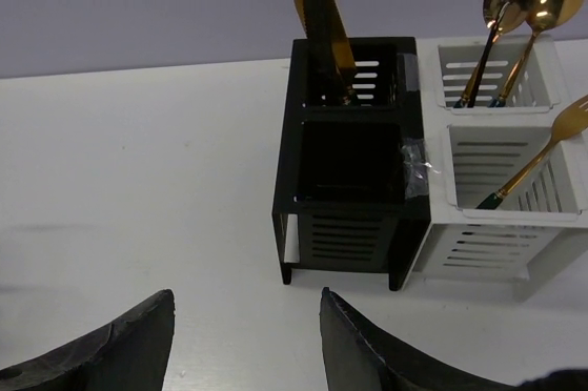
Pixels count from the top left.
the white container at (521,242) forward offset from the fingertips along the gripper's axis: 11.5 cm
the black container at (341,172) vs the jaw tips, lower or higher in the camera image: Higher
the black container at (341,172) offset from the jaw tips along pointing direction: 21.4 cm
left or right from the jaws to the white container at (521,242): Right
